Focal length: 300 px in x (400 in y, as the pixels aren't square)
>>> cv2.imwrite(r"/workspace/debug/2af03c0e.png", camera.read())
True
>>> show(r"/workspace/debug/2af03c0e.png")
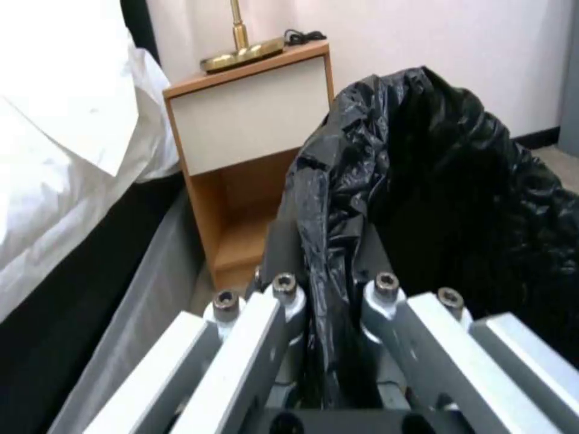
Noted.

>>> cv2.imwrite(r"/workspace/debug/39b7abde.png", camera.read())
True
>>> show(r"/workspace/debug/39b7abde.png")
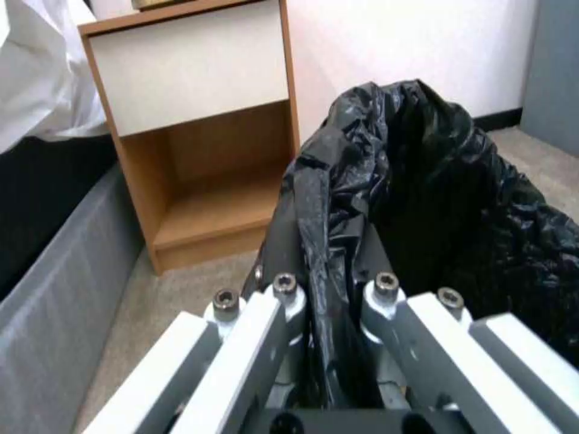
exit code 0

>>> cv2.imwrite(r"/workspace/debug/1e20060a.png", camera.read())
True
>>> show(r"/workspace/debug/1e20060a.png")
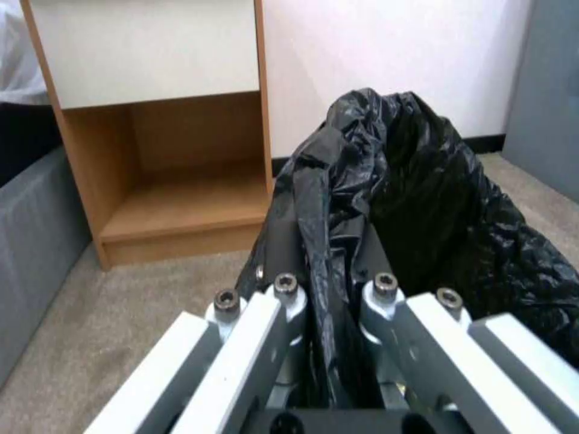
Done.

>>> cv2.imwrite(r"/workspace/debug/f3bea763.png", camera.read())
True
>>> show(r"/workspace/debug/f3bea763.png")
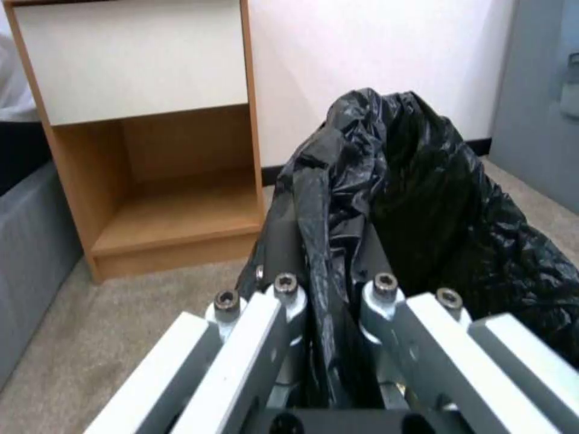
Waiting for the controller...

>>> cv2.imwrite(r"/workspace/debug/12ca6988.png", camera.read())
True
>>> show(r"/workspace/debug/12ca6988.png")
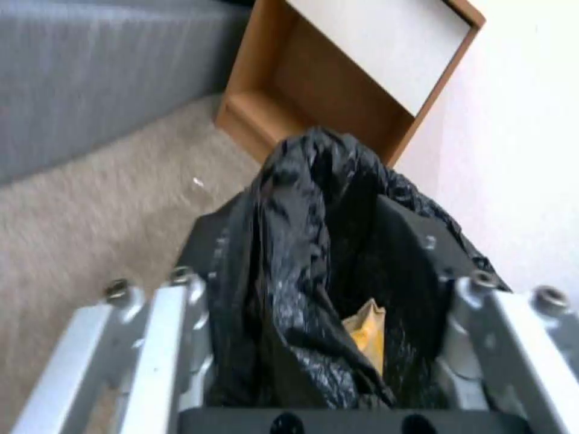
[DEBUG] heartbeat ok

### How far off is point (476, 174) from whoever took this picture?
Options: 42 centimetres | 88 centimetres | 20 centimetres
88 centimetres

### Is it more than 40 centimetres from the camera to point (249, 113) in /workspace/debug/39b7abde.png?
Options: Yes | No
Yes

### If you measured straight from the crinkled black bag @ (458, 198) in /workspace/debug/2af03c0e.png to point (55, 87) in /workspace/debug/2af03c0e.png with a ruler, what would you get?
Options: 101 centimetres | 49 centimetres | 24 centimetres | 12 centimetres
49 centimetres

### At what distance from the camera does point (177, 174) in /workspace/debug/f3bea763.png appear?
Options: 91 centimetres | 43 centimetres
91 centimetres

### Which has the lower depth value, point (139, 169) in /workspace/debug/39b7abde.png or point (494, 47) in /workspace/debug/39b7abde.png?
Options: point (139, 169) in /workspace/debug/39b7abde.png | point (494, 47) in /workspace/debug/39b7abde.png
point (139, 169) in /workspace/debug/39b7abde.png

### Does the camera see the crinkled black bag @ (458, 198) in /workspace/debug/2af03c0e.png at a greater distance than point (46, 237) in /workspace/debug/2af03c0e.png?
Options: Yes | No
No

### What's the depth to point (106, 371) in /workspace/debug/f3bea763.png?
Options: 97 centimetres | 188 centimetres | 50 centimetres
50 centimetres

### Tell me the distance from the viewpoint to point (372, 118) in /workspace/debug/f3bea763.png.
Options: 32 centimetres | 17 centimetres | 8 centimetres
17 centimetres

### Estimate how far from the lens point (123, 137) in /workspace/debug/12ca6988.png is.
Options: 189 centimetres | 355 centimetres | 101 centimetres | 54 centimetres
54 centimetres

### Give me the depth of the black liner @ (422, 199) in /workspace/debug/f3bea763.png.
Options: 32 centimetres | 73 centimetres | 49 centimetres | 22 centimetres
22 centimetres

